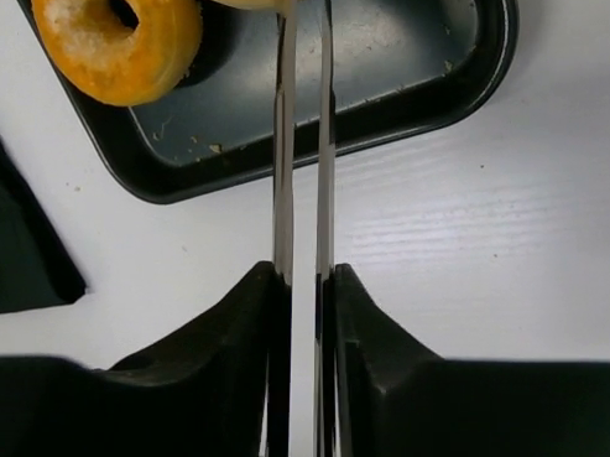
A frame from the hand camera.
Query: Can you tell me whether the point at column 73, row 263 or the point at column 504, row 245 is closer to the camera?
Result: point at column 504, row 245
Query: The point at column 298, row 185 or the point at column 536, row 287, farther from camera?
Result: point at column 298, row 185
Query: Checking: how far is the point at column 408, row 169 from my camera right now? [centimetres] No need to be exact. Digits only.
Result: 23
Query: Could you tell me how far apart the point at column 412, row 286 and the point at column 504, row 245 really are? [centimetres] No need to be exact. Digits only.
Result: 6
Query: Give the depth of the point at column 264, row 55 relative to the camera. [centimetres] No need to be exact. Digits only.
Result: 24
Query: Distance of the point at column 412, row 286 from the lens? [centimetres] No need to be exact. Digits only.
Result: 26
